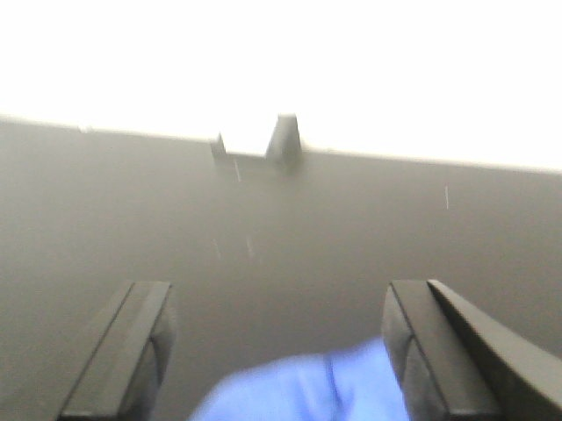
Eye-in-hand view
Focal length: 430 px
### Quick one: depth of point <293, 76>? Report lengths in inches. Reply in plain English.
Point <293, 76> has a depth from the camera of 29.8 inches.

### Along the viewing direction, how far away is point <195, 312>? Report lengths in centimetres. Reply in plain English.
The distance between the lens and point <195, 312> is 48.5 centimetres.

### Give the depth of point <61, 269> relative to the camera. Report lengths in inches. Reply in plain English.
Point <61, 269> is at a depth of 22.9 inches.

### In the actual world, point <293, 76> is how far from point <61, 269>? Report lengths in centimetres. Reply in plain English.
From point <293, 76> to point <61, 269> it is 47.3 centimetres.

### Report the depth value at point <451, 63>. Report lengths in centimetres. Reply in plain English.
Looking through the camera, point <451, 63> is about 63.6 centimetres away.

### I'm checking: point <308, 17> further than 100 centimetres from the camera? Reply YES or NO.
NO.

